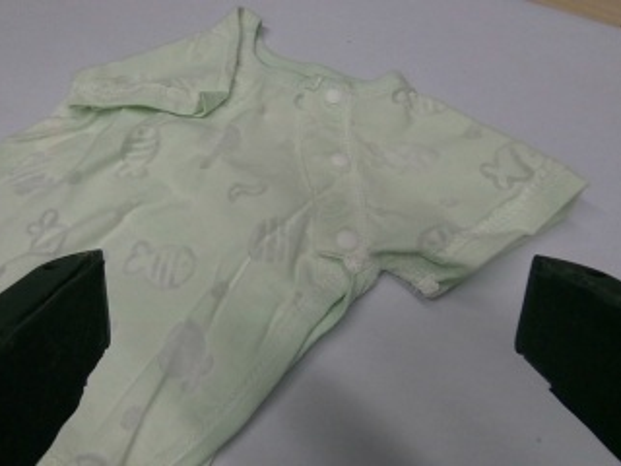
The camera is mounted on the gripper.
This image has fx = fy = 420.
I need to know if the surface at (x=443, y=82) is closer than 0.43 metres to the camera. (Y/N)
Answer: Y
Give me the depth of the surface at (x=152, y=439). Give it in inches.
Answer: About 5.6 inches from the camera.
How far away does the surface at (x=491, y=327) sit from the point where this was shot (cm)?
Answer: I'd estimate 16.8 centimetres.
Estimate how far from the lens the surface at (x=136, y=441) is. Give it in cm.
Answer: Estimated at 14.2 centimetres.
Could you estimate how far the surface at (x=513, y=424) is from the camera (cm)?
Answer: I'd say 14.9 centimetres.
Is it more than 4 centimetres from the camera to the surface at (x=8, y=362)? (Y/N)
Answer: Y
